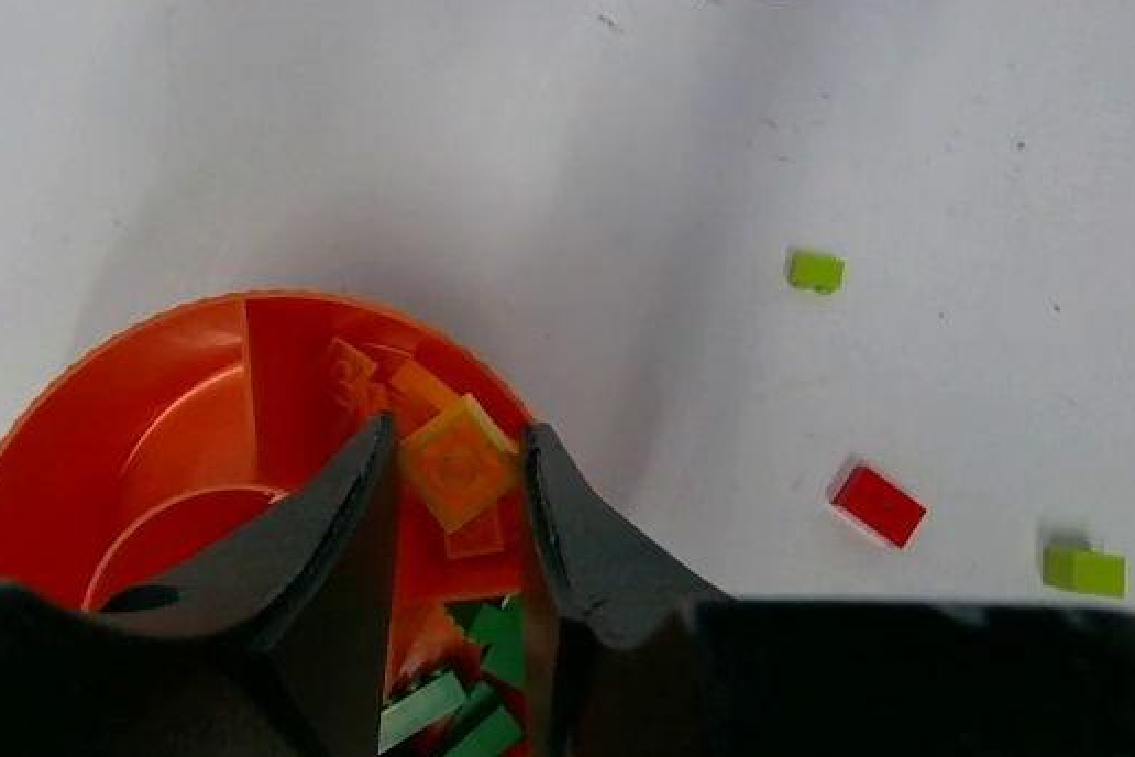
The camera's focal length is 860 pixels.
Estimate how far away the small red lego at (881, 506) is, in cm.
27.3
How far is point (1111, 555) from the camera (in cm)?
26.8
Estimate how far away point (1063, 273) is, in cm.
29.5
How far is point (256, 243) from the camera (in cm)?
29.9
